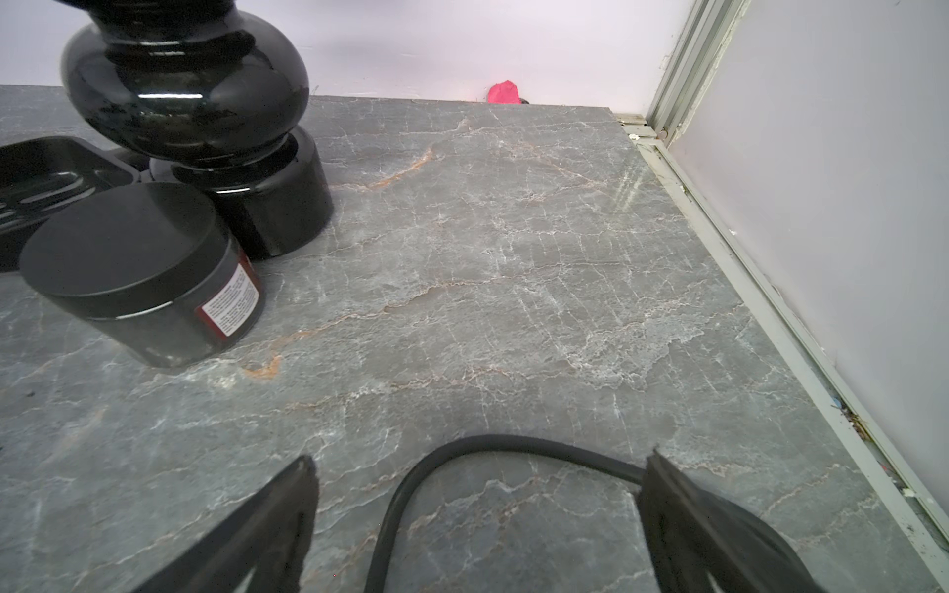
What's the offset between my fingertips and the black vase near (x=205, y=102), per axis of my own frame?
Move 0.126 m to the left, 0.092 m up and 0.109 m forward.
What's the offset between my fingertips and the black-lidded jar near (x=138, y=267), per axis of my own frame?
Move 0.143 m to the left, 0.033 m up and 0.065 m forward.
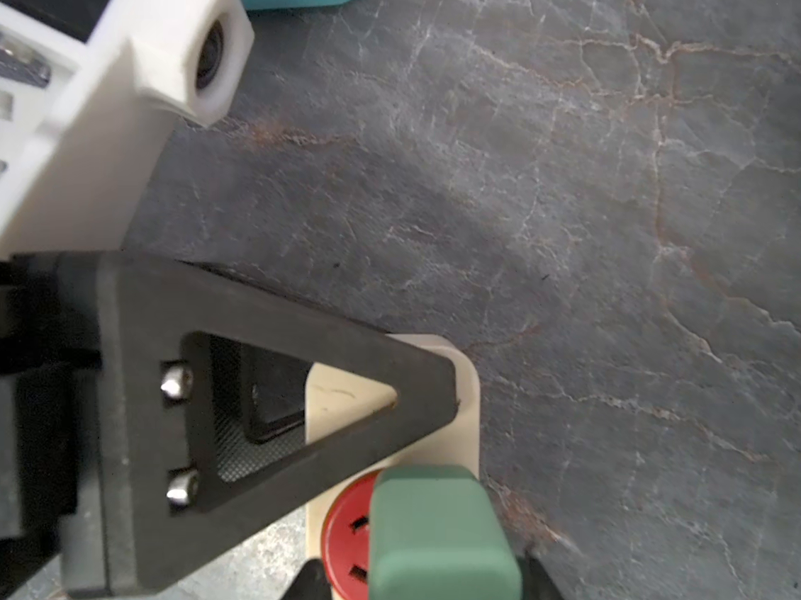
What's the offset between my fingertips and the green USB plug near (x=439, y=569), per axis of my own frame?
Move 0.004 m to the right, 0.016 m up and 0.007 m back.
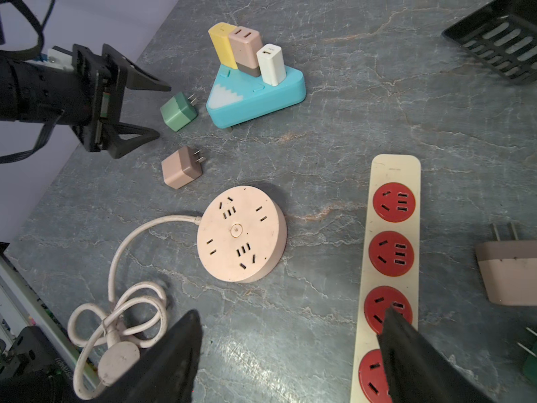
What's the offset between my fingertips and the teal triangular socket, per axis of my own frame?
Move 0.041 m to the left, 0.061 m up and 0.251 m forward.
